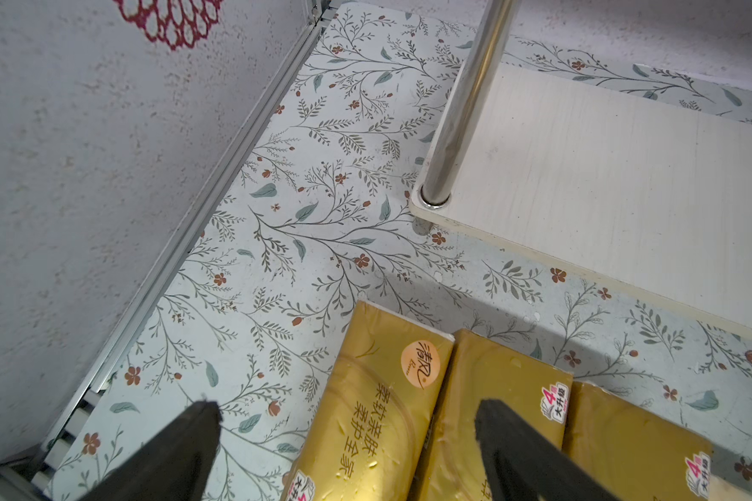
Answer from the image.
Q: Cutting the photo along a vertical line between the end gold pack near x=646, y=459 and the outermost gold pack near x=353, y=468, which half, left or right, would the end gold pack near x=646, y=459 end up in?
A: right
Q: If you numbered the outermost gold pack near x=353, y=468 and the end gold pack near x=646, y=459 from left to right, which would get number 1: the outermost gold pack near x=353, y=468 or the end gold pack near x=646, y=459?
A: the outermost gold pack
